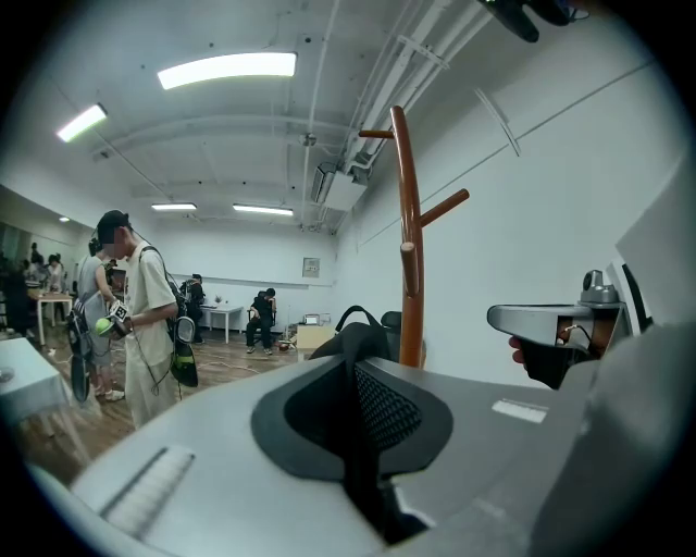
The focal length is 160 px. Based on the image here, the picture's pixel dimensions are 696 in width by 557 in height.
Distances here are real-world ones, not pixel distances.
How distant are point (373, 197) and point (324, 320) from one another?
10.556 feet

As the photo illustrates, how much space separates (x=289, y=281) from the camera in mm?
4225

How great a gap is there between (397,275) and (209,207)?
4.556 meters

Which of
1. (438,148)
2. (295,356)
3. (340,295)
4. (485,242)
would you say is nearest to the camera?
(485,242)

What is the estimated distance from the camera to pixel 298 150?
216.7 centimetres

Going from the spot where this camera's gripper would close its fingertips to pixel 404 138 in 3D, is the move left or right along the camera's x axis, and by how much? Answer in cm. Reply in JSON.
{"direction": "right", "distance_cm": 9.6}

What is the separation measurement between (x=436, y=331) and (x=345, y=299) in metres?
2.331

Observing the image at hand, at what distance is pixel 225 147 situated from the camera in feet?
5.975

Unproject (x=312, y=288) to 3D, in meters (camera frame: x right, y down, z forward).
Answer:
(-1.026, 0.307, 4.450)

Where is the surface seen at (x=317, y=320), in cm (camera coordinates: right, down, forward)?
(-84.8, 110.4, 411.3)

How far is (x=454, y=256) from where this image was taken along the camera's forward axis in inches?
43.51

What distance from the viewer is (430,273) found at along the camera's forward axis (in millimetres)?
1321

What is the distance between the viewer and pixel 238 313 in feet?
12.171

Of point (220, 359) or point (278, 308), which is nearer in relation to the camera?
point (220, 359)

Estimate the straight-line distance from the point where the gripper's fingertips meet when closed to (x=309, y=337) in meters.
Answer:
1.918

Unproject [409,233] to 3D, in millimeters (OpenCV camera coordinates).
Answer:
(90, -67, 234)

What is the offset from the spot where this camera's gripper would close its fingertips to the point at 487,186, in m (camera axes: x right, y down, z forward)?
(0.921, -0.670, 0.716)

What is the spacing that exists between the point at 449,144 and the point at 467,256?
105.6cm

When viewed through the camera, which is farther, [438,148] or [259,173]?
[259,173]

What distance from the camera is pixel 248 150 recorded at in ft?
6.573

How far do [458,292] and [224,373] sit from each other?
2.986m

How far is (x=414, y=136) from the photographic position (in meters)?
1.542

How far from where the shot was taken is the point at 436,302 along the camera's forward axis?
1.220 meters

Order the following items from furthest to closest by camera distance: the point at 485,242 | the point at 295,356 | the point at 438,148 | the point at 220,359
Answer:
the point at 295,356 → the point at 220,359 → the point at 438,148 → the point at 485,242

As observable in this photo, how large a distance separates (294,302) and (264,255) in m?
1.496

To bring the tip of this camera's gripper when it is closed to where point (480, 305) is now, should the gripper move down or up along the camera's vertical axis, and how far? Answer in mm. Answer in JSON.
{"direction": "down", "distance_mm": 121}

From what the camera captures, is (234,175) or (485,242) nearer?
(485,242)
